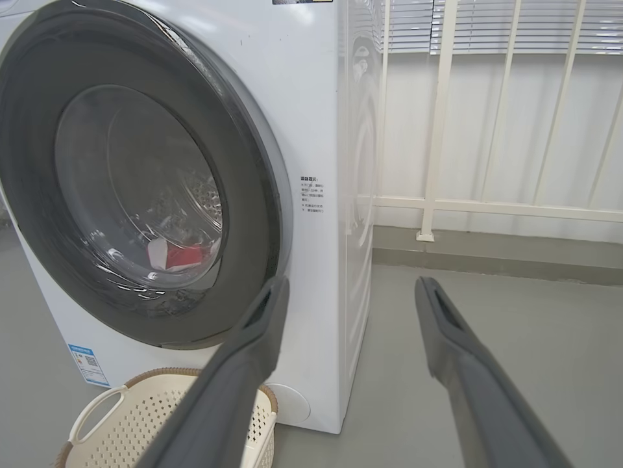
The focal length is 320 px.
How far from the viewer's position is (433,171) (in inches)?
51.09

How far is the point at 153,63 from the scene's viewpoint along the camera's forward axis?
0.392 meters

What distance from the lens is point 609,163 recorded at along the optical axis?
3.549 feet

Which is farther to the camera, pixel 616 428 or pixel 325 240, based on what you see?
pixel 616 428

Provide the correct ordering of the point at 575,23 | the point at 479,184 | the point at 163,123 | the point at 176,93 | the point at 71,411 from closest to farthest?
1. the point at 176,93
2. the point at 163,123
3. the point at 71,411
4. the point at 575,23
5. the point at 479,184

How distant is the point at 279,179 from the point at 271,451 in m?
0.454

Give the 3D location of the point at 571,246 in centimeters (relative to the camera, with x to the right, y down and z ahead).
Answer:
(111.3, 4.7, 125.3)

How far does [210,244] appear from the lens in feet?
2.020

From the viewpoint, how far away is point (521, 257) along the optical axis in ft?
3.880

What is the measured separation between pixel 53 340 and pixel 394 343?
0.999m

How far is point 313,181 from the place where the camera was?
419 millimetres

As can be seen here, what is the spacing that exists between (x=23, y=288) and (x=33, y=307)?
205 millimetres

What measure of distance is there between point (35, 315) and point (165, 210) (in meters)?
0.858

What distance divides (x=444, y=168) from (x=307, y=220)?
1.124 meters

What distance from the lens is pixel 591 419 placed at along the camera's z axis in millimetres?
591

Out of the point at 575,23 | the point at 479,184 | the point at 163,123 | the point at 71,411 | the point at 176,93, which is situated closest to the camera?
the point at 176,93

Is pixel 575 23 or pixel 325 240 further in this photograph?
pixel 575 23

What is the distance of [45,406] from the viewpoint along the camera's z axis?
73.3cm

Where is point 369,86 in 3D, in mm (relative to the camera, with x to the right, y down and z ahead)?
(103, -261, 579)

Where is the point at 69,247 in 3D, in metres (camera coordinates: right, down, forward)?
(-0.411, 0.024, 0.571)

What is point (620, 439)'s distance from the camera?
1.765 ft

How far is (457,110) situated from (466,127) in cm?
8.1

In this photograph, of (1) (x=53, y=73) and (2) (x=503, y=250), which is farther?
(2) (x=503, y=250)
